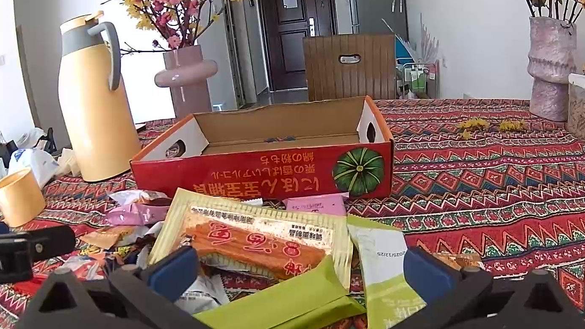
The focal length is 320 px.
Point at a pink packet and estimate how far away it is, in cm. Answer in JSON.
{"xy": [330, 204], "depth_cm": 32.6}
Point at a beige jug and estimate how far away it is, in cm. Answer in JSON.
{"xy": [92, 97], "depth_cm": 46.0}
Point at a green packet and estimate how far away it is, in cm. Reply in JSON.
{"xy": [304, 303], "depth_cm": 20.1}
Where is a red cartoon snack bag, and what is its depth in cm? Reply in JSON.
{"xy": [229, 246], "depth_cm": 25.2}
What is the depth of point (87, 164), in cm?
49.8
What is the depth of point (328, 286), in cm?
21.3
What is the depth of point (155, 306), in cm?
6.5
